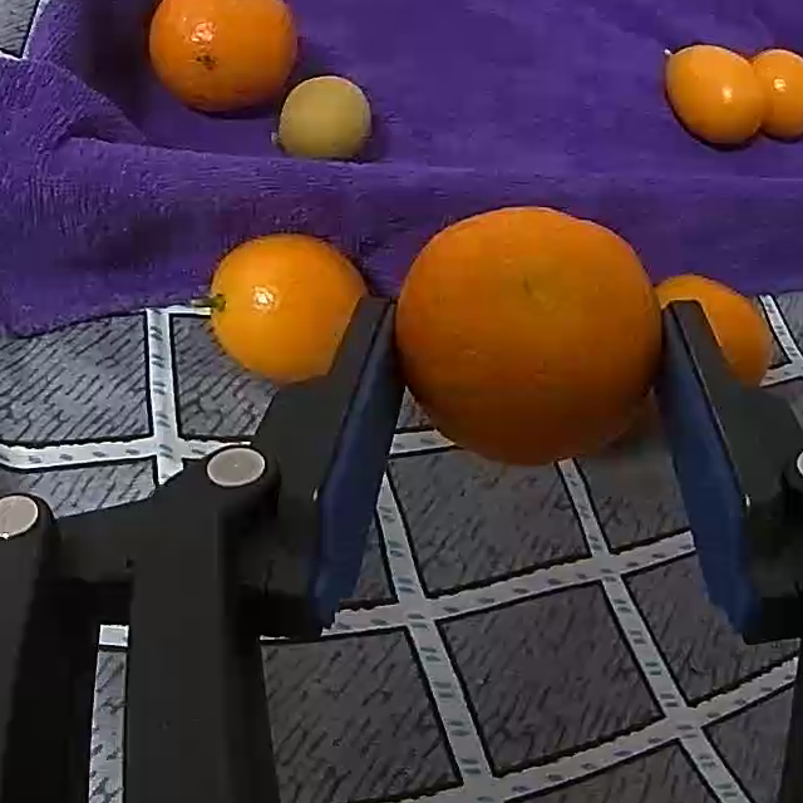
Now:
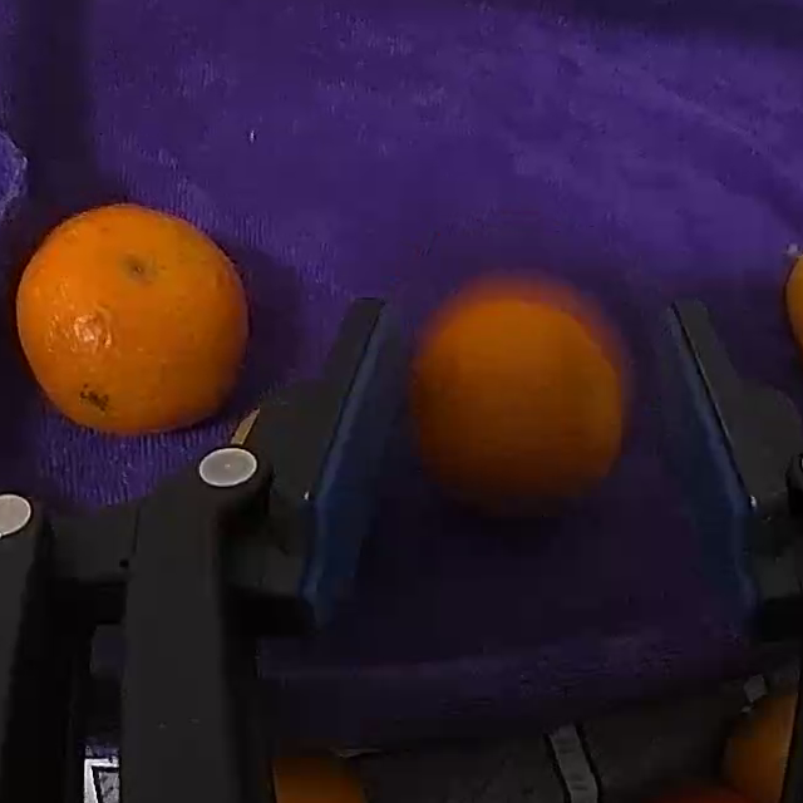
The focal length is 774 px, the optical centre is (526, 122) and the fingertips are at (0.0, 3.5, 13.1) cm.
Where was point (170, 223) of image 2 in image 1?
out of view
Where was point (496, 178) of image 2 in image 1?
[457, 12]
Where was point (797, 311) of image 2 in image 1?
[672, 79]
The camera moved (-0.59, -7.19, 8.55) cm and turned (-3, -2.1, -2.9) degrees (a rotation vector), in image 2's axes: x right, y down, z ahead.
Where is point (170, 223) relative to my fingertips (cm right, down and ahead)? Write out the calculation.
In image 1: out of view, so can't triangulate
Depth: about 12.3 cm
Right of the camera: about -6.2 cm
Down from the camera: about 1.8 cm
Offset = (right, down, depth) - fingertips = (-6.2, 1.8, 12.3) - (0.0, 3.5, 13.1) = (-6.2, -1.7, -0.8) cm
Between the fingers? no
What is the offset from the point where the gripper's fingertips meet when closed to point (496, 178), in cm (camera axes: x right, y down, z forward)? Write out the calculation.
In image 1: (457, 12)
Lens distortion: small
Without the rotation = (457, 12) rotated by (3, 2.1, 2.9) degrees = (492, -32)
Shift in y = -32 - 178 = -210 px
Pixels from centre = -32 - 122 = -154 px
Depth = (focal length * move down - pixels from centre * move ahead) / shift = (774 * (-7.19) - (-154) * 8.55) / (-210) = (-5565.06 - (-1316.7)) / (-210) = -4248.36 / (-210) = 20.2 cm
Right of the camera = (x - centre x) * depth / focal length = (496 - 526) * 20.2 / 774 = -0.8 cm
Down from the camera = (y - centre y) * depth / focal length = (178 - 122) * 20.2 / 774 = 1.5 cm
Offset = (right, down, depth) - fingertips = (-0.8, 1.5, 20.2) - (0.0, 3.5, 13.1) = (-0.8, -2.0, 7.1) cm
Between the fingers? no
